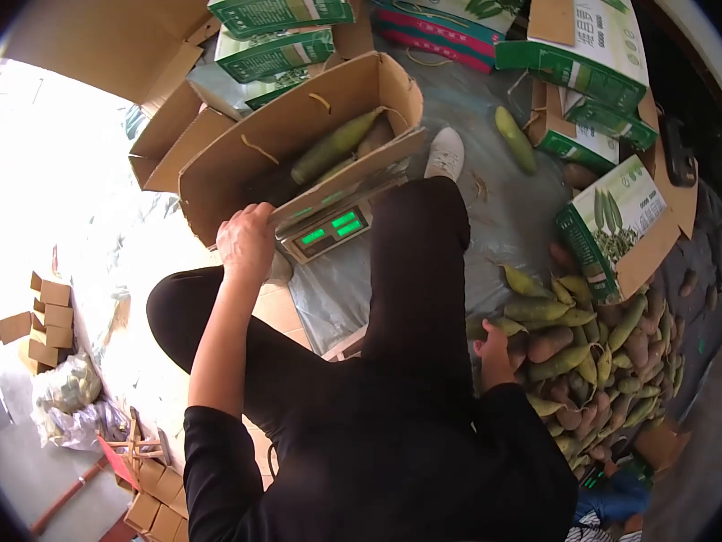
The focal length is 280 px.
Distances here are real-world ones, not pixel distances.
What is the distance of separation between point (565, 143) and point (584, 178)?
14.8 centimetres

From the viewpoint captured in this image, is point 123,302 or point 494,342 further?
point 123,302

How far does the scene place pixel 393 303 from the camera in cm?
34.5

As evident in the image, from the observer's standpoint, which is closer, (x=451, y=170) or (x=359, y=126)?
(x=359, y=126)

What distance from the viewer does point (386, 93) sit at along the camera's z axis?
416mm

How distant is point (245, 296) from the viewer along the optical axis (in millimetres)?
324

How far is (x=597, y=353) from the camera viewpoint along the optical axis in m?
0.579

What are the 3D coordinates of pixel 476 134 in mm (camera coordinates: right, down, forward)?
(313, -371, 640)

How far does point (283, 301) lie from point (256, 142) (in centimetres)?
46.9

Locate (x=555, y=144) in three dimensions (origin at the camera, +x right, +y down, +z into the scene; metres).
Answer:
(0.509, -0.331, 0.535)

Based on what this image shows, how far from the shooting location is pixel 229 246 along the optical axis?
33.1cm

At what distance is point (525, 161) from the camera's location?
0.596m

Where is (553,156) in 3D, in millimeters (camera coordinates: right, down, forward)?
(565, -337, 616)

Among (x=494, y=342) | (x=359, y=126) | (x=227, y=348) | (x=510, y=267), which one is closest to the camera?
(x=227, y=348)

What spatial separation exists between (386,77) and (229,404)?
0.517m

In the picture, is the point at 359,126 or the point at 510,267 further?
the point at 510,267

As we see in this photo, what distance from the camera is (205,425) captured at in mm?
247

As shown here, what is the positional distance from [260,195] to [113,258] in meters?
0.868

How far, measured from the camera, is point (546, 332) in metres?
0.641

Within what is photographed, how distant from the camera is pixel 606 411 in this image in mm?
496

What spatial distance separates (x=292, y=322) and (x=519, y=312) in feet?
2.069

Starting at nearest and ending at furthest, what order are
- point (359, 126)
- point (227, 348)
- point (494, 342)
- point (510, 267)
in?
point (227, 348), point (359, 126), point (494, 342), point (510, 267)

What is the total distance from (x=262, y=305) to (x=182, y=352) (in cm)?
42.3
